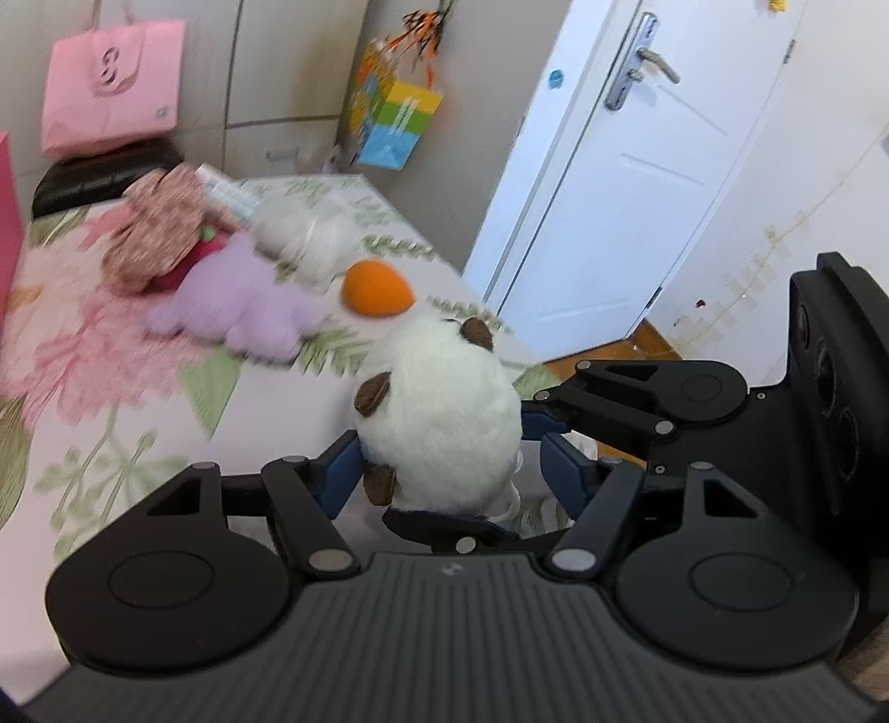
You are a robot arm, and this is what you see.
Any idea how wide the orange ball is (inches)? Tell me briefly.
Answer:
Close to 2.1 in.
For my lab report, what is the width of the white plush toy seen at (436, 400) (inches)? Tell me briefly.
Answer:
That'd be about 2.5 in.
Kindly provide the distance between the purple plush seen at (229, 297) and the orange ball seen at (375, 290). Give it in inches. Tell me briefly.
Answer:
Straight line: 4.0 in.
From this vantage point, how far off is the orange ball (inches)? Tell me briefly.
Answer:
11.3 in or so.
